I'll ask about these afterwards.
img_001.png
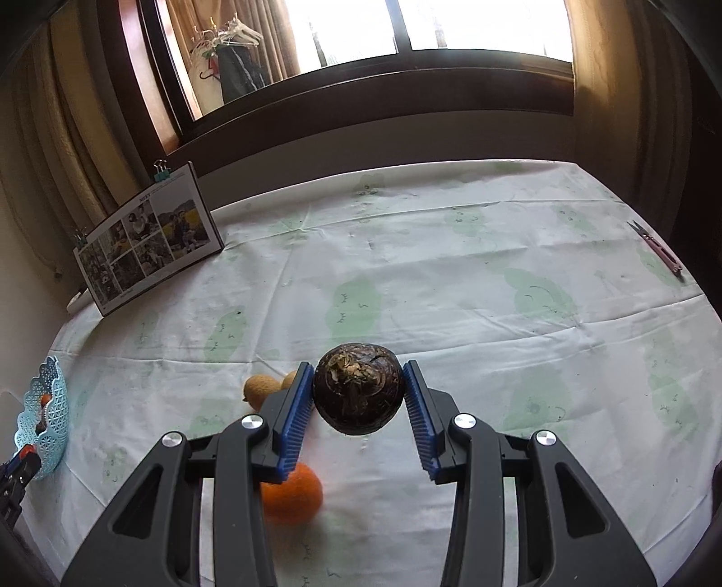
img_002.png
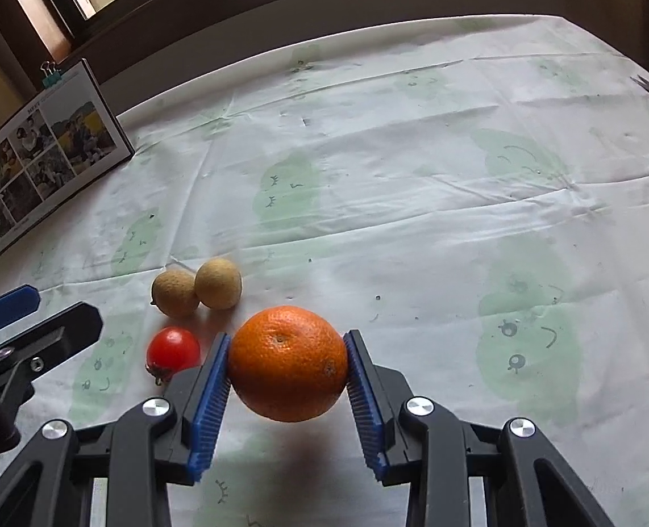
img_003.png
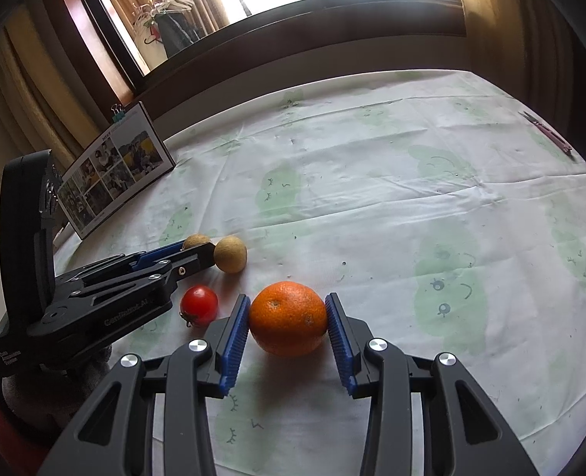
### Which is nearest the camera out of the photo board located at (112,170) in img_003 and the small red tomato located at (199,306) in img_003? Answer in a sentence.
Of the photo board located at (112,170) in img_003 and the small red tomato located at (199,306) in img_003, the shallower in depth is the small red tomato.

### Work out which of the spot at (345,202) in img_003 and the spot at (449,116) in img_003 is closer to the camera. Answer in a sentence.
From the camera's viewpoint, the closer of the spot at (345,202) in img_003 and the spot at (449,116) in img_003 is the spot at (345,202) in img_003.

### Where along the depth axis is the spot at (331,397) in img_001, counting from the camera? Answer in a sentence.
The spot at (331,397) in img_001 has a depth from the camera of 9.8 centimetres.

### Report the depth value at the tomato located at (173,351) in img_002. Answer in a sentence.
The tomato located at (173,351) in img_002 is at a depth of 14.5 centimetres.

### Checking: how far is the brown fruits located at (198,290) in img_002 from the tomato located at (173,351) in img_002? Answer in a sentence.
As the crow flies, the brown fruits located at (198,290) in img_002 to the tomato located at (173,351) in img_002 is 3.6 centimetres.

